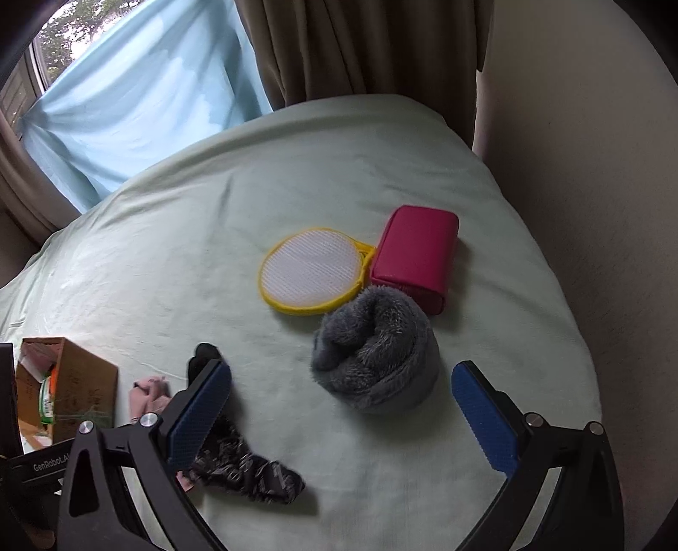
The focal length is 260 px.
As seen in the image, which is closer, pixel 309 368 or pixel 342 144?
pixel 309 368

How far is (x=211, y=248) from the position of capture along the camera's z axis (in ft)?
1.004

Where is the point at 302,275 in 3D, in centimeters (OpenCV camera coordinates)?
(-3.3, 0.0, 23.7)

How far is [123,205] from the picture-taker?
44.9 cm

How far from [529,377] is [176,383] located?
1.060ft

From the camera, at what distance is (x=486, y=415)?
7.3 cm

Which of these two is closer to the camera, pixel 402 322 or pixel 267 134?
pixel 402 322

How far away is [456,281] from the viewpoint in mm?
215

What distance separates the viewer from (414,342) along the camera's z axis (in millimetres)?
132

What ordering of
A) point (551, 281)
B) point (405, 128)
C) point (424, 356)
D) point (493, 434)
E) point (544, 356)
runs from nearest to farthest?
1. point (493, 434)
2. point (424, 356)
3. point (544, 356)
4. point (551, 281)
5. point (405, 128)

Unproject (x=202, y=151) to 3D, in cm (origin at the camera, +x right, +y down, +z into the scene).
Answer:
(-27.5, -25.6, 43.5)

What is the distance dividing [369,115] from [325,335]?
0.410m

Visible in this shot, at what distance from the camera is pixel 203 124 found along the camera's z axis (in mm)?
658

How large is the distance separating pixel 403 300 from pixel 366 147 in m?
0.301

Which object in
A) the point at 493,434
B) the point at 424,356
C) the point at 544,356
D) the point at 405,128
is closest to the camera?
the point at 493,434

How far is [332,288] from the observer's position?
22.3 cm

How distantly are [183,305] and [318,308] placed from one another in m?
0.170

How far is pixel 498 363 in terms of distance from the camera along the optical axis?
170 millimetres

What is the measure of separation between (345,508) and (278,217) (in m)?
0.308

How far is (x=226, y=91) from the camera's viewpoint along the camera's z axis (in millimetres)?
588

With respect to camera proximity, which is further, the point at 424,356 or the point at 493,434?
the point at 424,356

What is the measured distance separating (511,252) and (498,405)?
0.661 ft

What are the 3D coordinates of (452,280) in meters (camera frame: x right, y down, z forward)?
(0.101, 0.004, 0.217)
